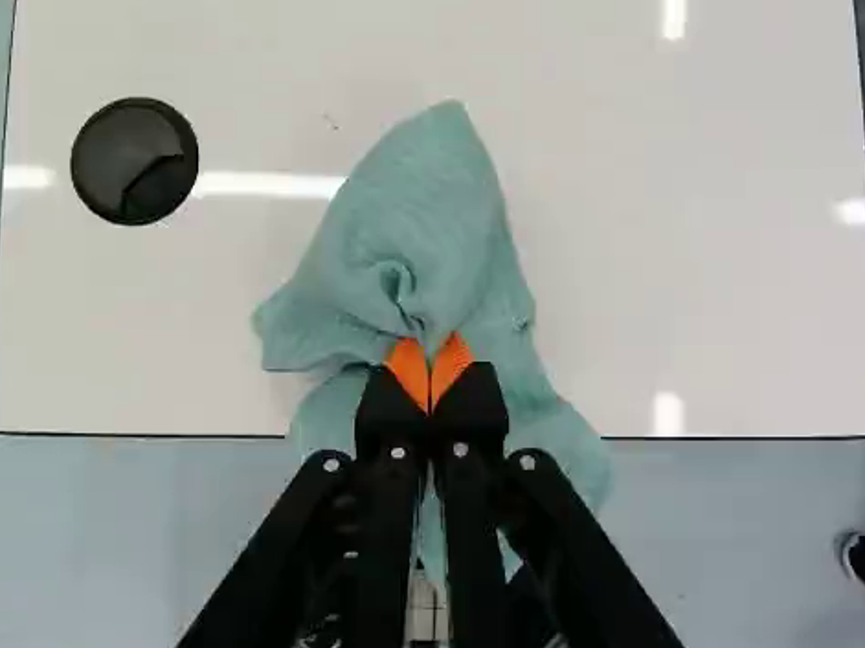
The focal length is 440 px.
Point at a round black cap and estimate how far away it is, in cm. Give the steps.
Pixel: (134, 160)
Edge pixels: (70, 161), (197, 161)
Size in pixels = 197 - 70 = 127 px
True size ≈ 9.0 cm
Distance = focal length · true size / size in pixels = 440 · 9.0 / 127 = 31.2 cm
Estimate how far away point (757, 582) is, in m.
1.03
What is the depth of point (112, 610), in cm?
103.2
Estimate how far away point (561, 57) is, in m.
0.30
